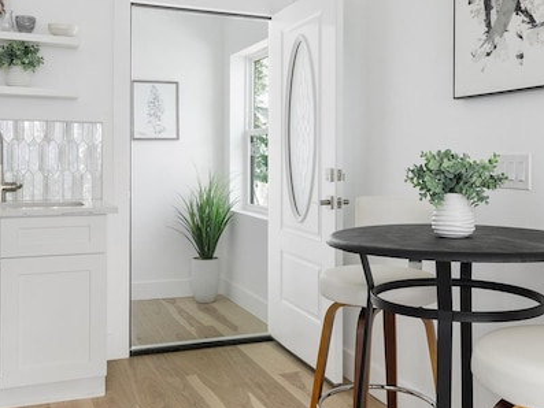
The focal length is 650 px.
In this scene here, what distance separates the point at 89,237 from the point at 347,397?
1459mm

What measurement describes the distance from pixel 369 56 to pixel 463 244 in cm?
173

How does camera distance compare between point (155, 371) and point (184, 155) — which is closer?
point (155, 371)

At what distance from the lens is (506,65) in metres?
2.22

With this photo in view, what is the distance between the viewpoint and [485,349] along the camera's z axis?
1.44m

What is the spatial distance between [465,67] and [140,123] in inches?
135

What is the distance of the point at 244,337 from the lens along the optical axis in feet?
13.7

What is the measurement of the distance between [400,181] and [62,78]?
1.98m

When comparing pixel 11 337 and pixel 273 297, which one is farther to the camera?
pixel 273 297

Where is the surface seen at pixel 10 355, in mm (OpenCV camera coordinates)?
(-1188, 690, 3008)

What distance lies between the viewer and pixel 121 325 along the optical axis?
12.4 ft

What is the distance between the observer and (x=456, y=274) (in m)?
2.57

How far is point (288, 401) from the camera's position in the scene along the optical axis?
10.1ft

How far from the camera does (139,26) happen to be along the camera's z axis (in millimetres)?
5328

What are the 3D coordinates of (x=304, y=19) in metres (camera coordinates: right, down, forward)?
(0.17, -0.96, 3.43)

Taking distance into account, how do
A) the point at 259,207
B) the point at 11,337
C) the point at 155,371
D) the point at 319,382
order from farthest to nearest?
the point at 259,207 → the point at 155,371 → the point at 11,337 → the point at 319,382

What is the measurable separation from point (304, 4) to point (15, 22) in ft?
5.00

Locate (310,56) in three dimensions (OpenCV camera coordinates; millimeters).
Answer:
(202, -765, 3402)

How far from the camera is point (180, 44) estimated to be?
543 centimetres

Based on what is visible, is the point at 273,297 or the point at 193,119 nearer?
the point at 273,297

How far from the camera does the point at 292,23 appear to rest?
3597mm

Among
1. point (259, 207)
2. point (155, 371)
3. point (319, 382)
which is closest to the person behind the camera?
point (319, 382)

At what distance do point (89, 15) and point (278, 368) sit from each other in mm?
2223
